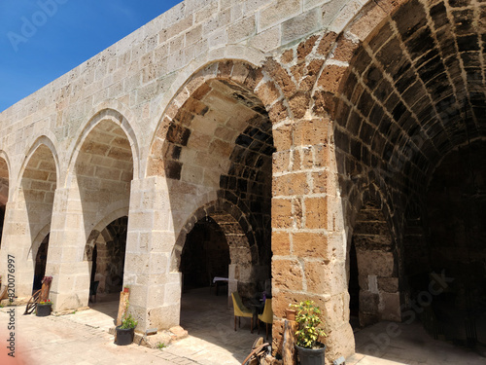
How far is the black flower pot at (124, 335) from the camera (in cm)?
452.7
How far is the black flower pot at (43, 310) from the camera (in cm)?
612.1
